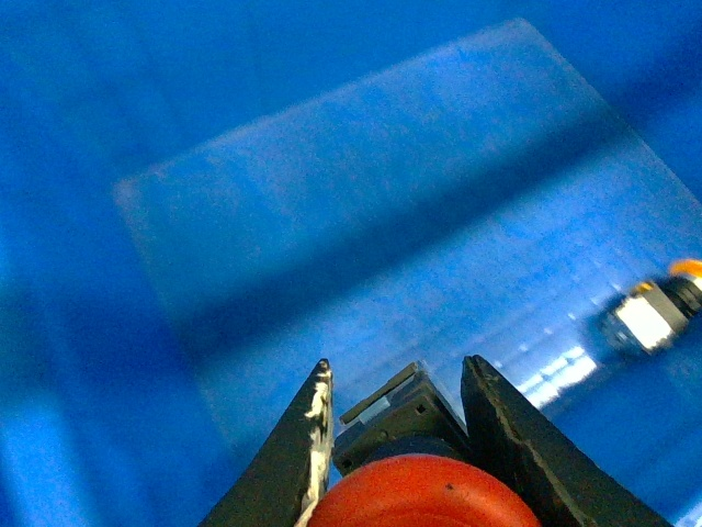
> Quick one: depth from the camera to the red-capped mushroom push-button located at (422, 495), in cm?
Roughly 6.0 cm.
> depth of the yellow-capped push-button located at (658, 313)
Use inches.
Roughly 11.2 in.
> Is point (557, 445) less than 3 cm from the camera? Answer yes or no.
No.
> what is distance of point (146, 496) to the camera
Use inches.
Roughly 5.6 in.
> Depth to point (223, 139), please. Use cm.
Roughly 33.4 cm.
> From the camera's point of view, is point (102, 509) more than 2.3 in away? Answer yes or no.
Yes.
